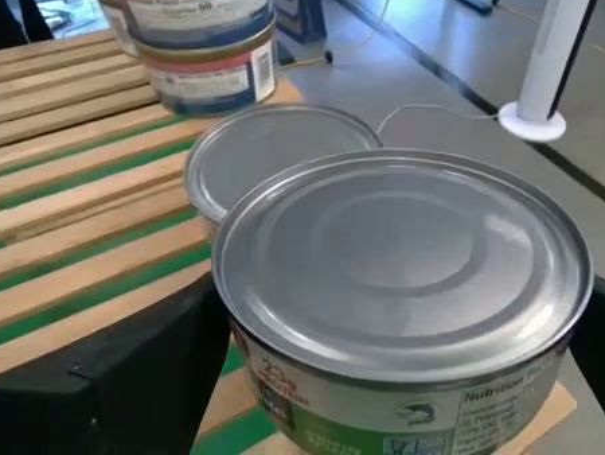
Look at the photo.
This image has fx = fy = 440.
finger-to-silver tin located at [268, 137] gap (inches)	4.3
